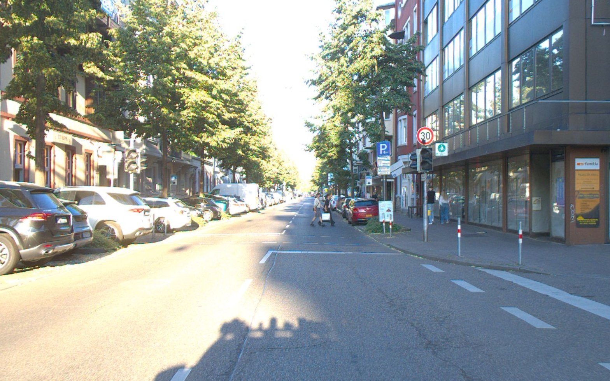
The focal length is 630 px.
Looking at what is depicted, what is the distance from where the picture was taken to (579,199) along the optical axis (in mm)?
17989

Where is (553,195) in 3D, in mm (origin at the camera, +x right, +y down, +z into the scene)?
(7776, 142, 19508)

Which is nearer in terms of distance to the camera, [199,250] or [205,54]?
[199,250]

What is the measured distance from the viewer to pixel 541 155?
21431 millimetres

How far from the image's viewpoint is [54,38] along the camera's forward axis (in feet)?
51.8

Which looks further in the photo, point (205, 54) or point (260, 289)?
point (205, 54)

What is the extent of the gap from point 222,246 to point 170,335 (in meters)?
12.5

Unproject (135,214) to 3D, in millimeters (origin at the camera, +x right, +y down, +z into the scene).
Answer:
(-5153, 711, 19236)

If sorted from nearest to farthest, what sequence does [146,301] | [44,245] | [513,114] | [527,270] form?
[146,301] < [44,245] < [527,270] < [513,114]

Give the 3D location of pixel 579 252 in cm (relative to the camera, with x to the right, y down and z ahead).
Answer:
(714, 153, 1622)

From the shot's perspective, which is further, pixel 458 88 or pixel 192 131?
pixel 192 131

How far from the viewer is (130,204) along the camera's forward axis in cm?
1932

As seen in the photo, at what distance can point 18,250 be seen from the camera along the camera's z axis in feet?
40.3

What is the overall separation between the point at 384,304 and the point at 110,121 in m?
24.4

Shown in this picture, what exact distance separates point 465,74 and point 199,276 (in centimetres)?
2171

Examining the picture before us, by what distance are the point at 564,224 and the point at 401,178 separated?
1281 inches

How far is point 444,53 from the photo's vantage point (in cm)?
3605

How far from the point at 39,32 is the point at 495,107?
1741 cm

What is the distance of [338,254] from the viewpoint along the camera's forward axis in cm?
1692

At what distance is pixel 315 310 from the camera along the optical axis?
8.27 m

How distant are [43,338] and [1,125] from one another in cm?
2102

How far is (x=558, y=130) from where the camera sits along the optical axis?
17.2 metres

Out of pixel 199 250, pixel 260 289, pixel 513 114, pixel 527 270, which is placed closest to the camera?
pixel 260 289
